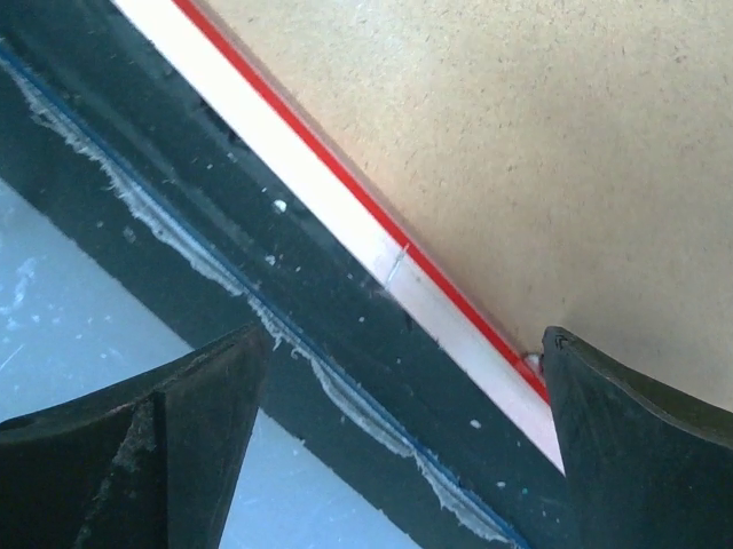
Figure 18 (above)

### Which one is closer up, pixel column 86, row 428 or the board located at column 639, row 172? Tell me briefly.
It looks like pixel column 86, row 428 is nearer.

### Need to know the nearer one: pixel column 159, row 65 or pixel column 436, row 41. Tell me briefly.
Closer: pixel column 436, row 41

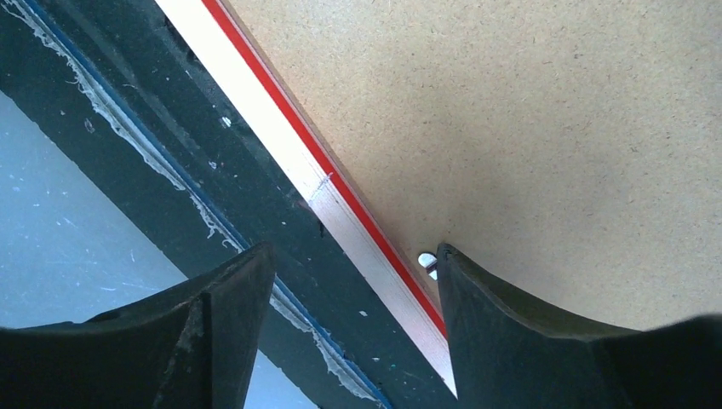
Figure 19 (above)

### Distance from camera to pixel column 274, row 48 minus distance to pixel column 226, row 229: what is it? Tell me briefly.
Looks like -5.9 cm.

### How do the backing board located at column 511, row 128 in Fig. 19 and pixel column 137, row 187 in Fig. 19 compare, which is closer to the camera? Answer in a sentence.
It's the backing board located at column 511, row 128 in Fig. 19.

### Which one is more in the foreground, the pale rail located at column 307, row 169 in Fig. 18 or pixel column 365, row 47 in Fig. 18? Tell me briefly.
That would be pixel column 365, row 47 in Fig. 18.

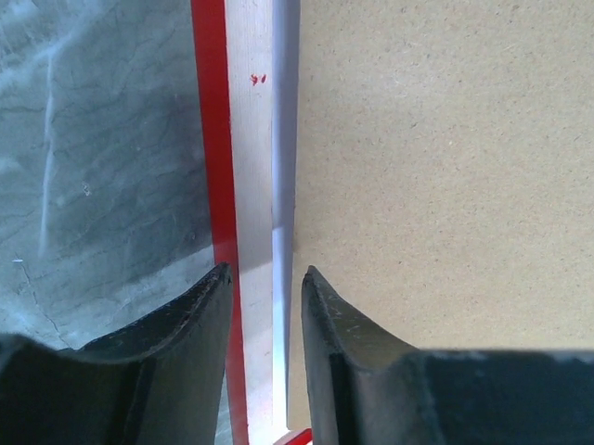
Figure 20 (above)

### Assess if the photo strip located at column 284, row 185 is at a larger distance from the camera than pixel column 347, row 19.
Yes

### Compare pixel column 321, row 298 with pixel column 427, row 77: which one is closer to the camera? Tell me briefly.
pixel column 321, row 298

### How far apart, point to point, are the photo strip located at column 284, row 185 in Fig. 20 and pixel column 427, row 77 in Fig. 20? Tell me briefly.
Roughly 6.8 cm.

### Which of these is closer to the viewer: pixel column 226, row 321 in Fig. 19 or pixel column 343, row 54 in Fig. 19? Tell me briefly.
Going with pixel column 226, row 321 in Fig. 19.

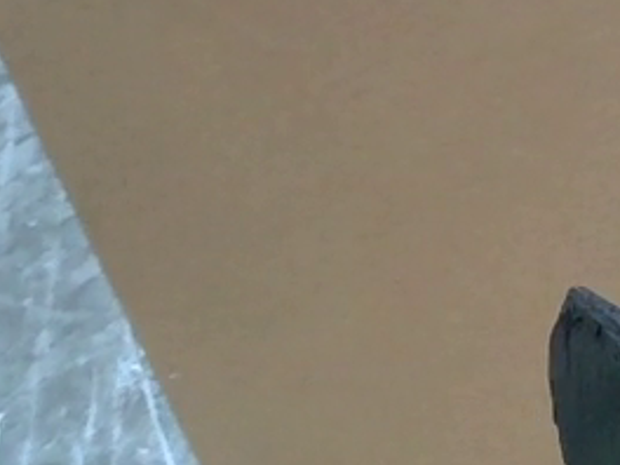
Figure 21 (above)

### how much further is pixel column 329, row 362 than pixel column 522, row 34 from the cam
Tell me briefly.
Estimated 11.7 cm.

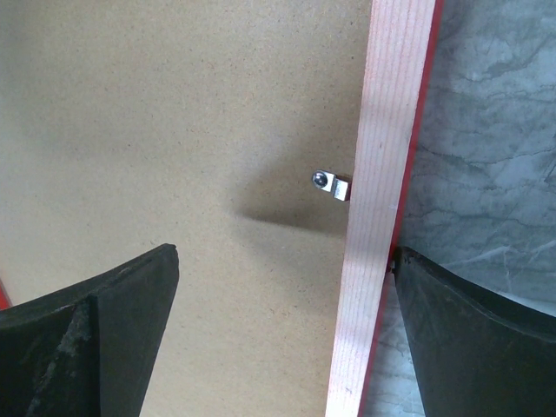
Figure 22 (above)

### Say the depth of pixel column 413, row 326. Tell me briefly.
12.3 cm from the camera.

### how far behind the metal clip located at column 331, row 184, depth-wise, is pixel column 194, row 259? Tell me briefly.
My estimate is 5.7 cm.

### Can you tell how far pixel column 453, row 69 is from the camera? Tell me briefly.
Approximately 11.2 cm.

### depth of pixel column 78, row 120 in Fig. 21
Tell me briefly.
Maybe 40.6 cm.

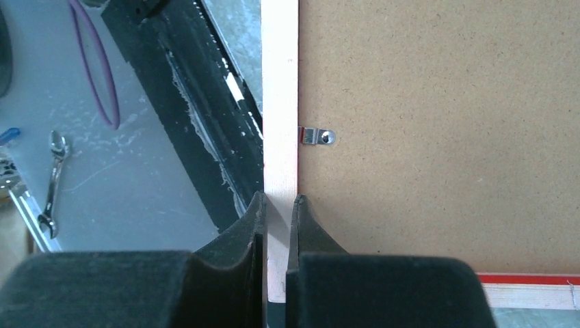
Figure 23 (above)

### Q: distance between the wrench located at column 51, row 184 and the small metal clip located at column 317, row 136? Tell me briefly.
Around 55.2 cm, point to point.

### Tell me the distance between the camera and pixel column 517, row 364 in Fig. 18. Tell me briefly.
Its depth is about 16.6 cm.

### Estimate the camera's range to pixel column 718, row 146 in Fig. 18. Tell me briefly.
Roughly 11.6 cm.

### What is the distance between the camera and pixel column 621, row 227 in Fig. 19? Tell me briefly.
13.3 cm or so.

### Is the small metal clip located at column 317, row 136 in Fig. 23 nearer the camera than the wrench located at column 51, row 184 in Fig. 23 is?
Yes

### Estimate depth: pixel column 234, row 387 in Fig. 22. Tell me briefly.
Looks like 23.7 cm.

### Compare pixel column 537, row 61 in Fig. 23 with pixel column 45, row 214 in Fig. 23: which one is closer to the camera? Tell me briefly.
That would be pixel column 537, row 61 in Fig. 23.

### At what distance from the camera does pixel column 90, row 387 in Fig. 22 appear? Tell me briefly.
Its depth is about 9.0 cm.

